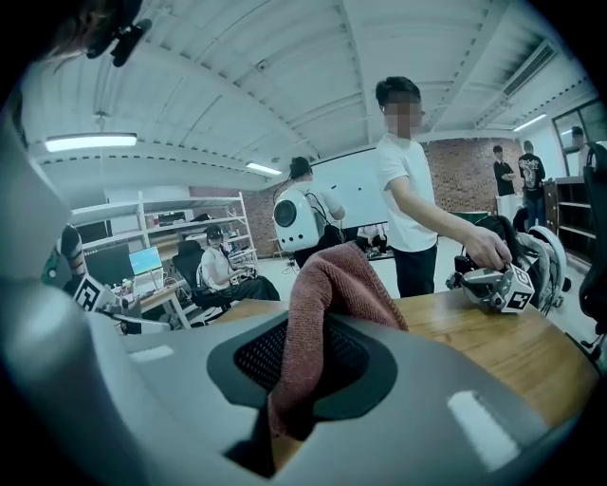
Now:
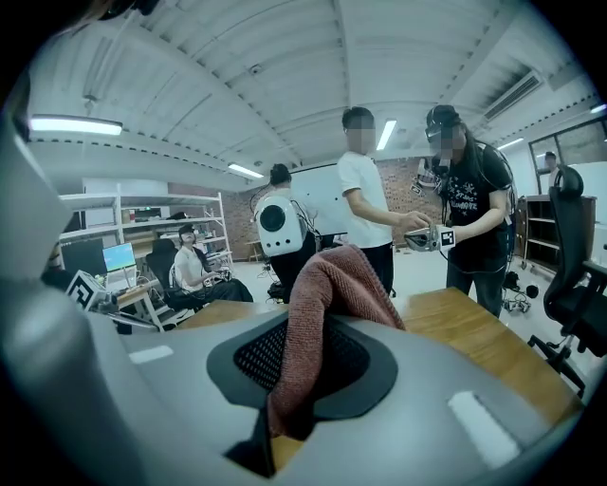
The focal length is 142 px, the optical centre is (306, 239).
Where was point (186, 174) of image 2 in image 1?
[206, 177]
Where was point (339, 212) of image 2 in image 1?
[364, 202]
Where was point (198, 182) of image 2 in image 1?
[218, 184]
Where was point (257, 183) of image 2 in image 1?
[276, 180]
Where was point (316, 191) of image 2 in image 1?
[338, 182]
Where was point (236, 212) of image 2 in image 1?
[258, 210]
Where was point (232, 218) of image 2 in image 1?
[254, 216]
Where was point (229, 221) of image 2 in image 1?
[251, 220]
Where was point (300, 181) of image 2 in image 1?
[320, 174]
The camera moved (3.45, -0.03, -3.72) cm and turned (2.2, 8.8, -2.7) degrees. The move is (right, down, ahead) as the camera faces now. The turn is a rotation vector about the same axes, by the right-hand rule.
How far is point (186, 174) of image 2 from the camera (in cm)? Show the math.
In image 1: (206, 177)
Lens distortion: too large to triangulate
Estimated depth: about 274.3 cm
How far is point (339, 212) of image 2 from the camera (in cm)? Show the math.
In image 1: (364, 202)
Lens distortion: small
Without the rotation = (364, 202) rotated by (-2.2, -8.8, 2.7) degrees = (341, 212)
Parallax in x = 341 - 339 = 2 px, too small to triangulate
Estimated depth: about 174.8 cm
